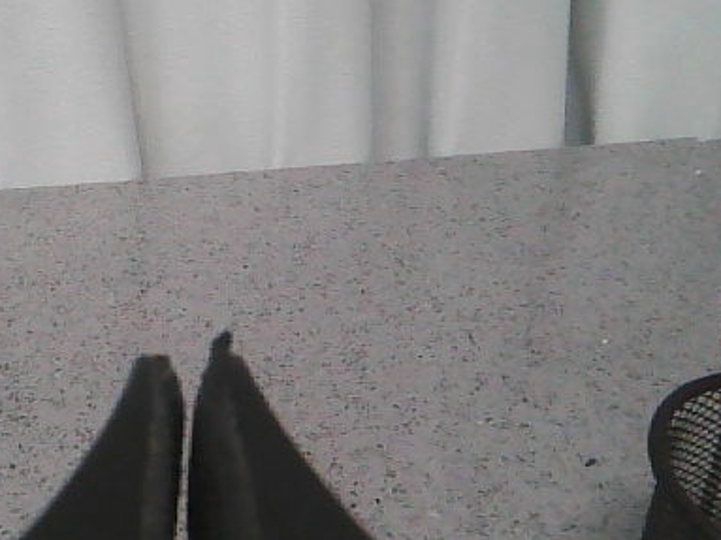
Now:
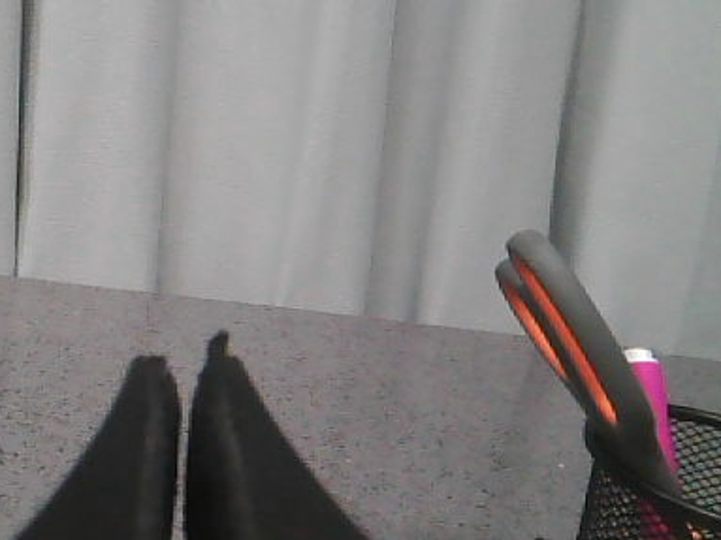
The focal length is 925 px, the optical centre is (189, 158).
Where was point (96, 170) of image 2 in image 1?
[47, 64]
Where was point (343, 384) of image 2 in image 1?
[358, 272]
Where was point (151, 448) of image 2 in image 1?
on the gripper
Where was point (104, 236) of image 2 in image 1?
[72, 131]
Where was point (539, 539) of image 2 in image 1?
[590, 460]
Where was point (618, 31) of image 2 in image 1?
out of view
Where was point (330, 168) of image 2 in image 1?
[313, 15]
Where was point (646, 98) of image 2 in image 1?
out of view
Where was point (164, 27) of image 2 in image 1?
out of view
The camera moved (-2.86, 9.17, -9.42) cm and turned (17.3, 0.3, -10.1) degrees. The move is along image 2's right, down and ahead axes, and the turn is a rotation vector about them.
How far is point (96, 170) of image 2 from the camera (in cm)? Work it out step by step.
Same point in image 1: (47, 64)
Lens distortion: small
Corrected for the turn = (47, 64) rotated by (-17.3, -0.3, 10.1) degrees = (34, 320)
Disparity in y = 320 − 170 = 150 px
Pixels from centre = 320 − 158 = 162 px
Depth = (focal length × move down − pixels from centre × move ahead) / disparity = (925 × 9.17 − 162 × (-9.42)) / 150 = (8482.25 − (-1526.04)) / 150 = 10008.29 / 150 = 66.7 cm
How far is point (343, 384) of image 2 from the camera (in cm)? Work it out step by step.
Same point in image 1: (358, 272)
Lens distortion: small
Corrected for the turn = (358, 272) rotated by (-17.3, -0.3, 10.1) degrees = (318, 606)
Disparity in y = 606 − 384 = 222 px
Pixels from centre = 606 − 158 = 448 px
Depth = (focal length × move down − pixels from centre × move ahead) / disparity = (925 × 9.17 − 448 × (-9.42)) / 222 = (8482.25 − (-4220.16)) / 222 = 12702.41 / 222 = 57.2 cm
